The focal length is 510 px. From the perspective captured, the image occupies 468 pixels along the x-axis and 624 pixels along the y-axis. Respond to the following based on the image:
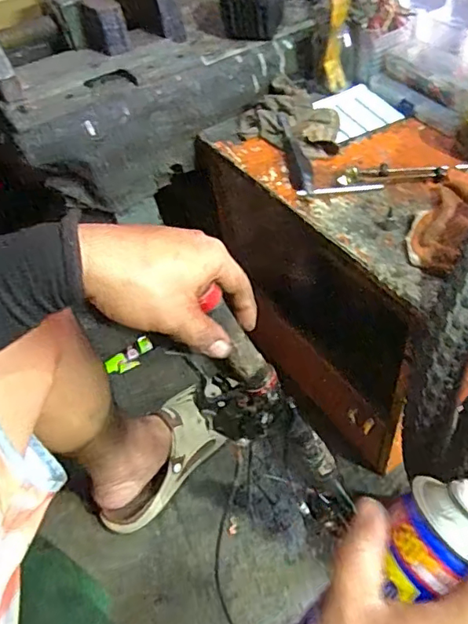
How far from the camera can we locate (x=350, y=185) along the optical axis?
24.53 inches

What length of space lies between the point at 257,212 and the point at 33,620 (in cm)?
57.8

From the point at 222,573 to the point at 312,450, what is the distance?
1.244 feet

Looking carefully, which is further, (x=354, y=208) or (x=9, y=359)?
(x=354, y=208)

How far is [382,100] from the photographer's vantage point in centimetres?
76.5

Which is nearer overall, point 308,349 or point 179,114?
point 179,114

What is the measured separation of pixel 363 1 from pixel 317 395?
0.644 meters

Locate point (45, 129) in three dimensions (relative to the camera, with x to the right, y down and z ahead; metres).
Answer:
(-0.220, -0.228, 0.655)

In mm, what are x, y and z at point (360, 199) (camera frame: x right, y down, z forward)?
(163, -145, 613)

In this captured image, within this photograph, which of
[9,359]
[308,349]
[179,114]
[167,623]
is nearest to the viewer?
[9,359]

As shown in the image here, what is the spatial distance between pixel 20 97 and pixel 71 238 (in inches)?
14.91

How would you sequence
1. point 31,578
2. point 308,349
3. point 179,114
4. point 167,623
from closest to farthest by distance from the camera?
point 31,578, point 179,114, point 167,623, point 308,349

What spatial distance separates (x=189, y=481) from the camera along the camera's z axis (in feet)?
3.096

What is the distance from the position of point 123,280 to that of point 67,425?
0.295 m

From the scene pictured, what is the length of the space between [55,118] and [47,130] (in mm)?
17

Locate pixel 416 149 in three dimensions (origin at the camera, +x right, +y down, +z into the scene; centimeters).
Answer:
(26.2, -23.4, 67.1)

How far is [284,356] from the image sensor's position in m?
0.945

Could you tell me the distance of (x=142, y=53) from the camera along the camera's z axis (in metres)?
0.683

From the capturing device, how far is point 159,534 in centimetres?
90.1

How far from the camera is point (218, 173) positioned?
783 mm

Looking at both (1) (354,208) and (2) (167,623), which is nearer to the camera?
(1) (354,208)

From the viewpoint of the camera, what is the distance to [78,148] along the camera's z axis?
67.5cm

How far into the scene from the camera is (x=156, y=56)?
27.22 inches
